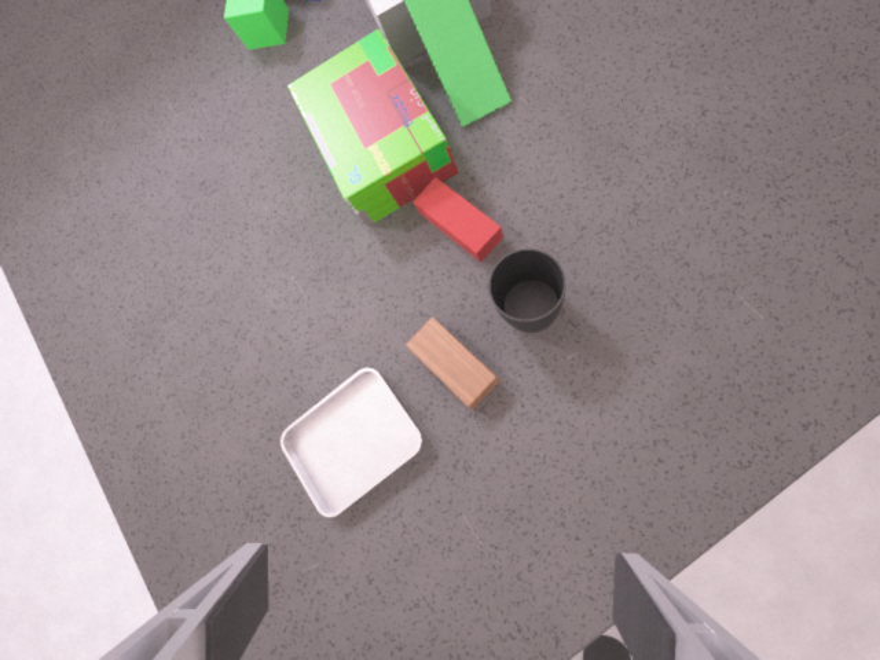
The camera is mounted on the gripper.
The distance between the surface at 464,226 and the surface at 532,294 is 7.9 cm.
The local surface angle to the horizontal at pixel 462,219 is 0°.
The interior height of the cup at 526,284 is 5.3 cm.
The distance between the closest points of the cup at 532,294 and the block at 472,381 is 3.5 cm.
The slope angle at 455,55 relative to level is 31°.
